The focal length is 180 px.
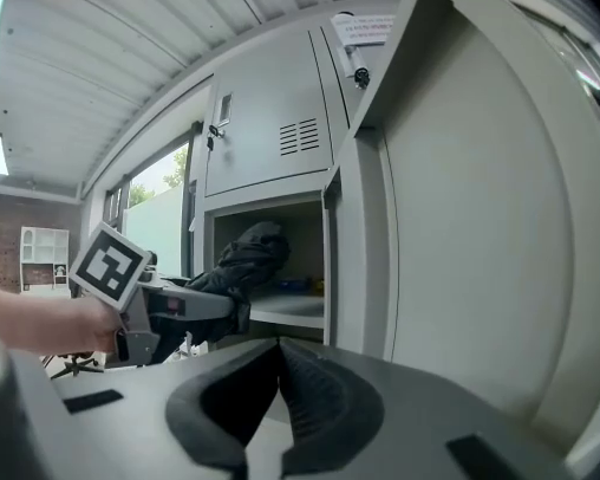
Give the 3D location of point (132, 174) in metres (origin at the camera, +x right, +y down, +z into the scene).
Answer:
(-2.296, -0.980, 1.817)

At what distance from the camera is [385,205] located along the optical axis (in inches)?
4.50

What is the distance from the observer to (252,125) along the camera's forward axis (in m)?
0.32

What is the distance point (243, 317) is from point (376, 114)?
0.24 meters

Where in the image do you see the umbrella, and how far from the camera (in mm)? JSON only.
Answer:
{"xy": [248, 248], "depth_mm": 228}

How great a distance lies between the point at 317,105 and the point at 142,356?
1.473 ft

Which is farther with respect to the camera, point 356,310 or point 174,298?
point 174,298

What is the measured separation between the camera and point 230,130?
33.3 centimetres

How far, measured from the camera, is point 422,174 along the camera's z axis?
0.257 feet

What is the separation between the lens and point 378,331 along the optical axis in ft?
0.35

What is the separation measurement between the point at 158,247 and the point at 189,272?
2.046 feet

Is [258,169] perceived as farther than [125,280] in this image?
Yes

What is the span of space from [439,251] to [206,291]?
23.2 cm

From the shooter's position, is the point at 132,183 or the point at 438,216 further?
the point at 132,183

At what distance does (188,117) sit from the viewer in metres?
1.28

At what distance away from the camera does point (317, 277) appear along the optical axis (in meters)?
0.65

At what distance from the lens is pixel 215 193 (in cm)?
32.9

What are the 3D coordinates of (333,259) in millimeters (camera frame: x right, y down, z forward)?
(47, 27, 247)
